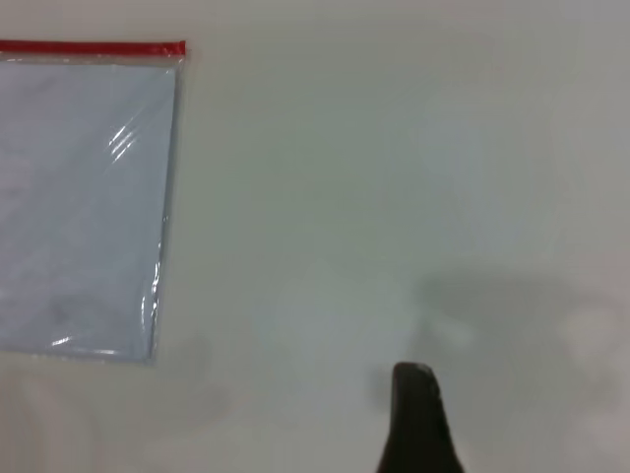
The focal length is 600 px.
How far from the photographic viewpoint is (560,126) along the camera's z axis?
0.429 meters

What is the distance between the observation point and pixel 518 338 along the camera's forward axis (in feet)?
1.356

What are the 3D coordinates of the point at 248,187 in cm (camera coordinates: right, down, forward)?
(-4.6, -4.0, 44.6)

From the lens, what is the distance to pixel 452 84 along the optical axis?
1.447ft

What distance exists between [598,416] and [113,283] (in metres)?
0.350

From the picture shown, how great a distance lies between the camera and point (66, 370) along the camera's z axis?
44.1cm

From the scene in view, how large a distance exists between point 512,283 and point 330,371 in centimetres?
14.1

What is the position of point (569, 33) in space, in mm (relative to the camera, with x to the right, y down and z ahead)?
(188, -151, 437)

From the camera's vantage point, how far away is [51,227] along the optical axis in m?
0.456

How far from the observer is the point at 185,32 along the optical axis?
0.468m

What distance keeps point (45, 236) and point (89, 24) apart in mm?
170

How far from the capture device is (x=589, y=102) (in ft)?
1.408

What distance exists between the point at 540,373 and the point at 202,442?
0.239 meters

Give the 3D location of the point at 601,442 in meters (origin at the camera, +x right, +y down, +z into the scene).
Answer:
(0.193, 0.133, 0.399)

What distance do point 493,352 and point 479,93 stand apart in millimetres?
186

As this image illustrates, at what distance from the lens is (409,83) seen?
44.4 centimetres

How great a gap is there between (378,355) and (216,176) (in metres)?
0.177

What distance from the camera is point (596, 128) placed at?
0.426 metres
